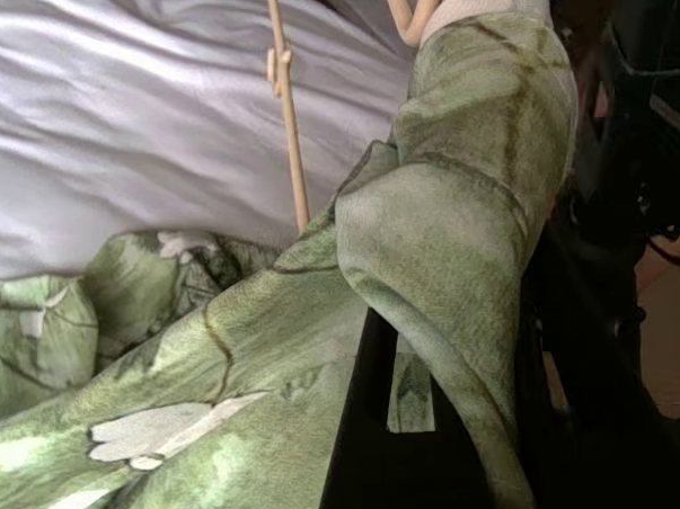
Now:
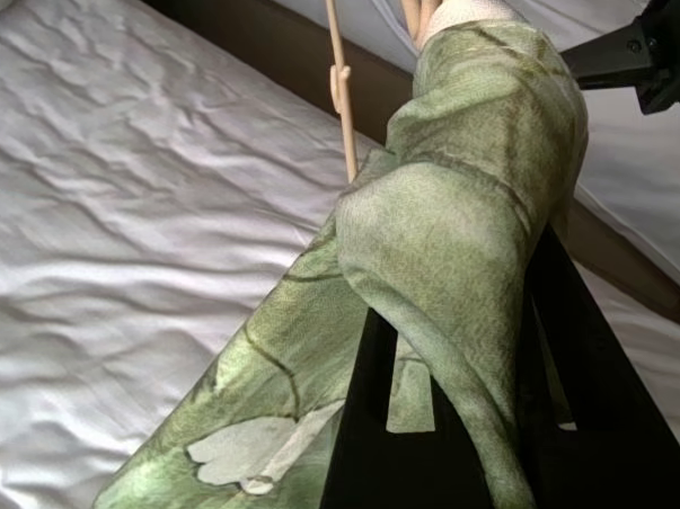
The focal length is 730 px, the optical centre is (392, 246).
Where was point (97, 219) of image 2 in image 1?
out of view
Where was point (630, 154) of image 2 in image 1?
out of view
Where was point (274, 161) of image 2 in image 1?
out of view
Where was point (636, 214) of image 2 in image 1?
out of view
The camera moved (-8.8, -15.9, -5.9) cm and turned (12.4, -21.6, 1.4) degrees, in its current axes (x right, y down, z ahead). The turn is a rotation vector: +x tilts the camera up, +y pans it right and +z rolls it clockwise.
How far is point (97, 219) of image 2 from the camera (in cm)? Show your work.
Same point in image 1: out of view, so can't triangulate
Depth by eye ~ 72.7 cm
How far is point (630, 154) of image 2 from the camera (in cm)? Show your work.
Same point in image 1: out of view, so can't triangulate
Depth by eye ~ 125.2 cm
